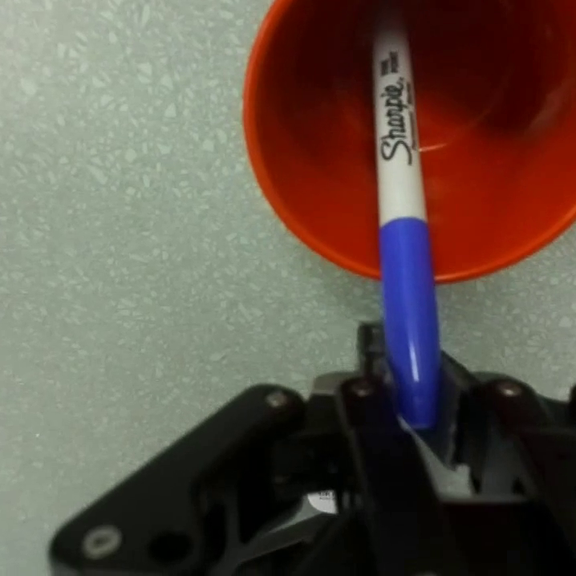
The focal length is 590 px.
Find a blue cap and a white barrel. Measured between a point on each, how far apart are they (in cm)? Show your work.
Blue cap: pixel (411, 319), depth ≈ 15.0 cm
White barrel: pixel (397, 143), depth ≈ 16.8 cm
Offset in the image plane ≈ 5.0 cm
Depth offset = 16.8 − 15.0 = 1.8 cm
Straight-line distance = √(offset in the image plane² + depth offset²) = √(5.0² + 1.8²) = 5.3 cm
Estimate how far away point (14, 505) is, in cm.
41.0
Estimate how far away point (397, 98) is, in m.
0.173
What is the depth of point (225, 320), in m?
0.290
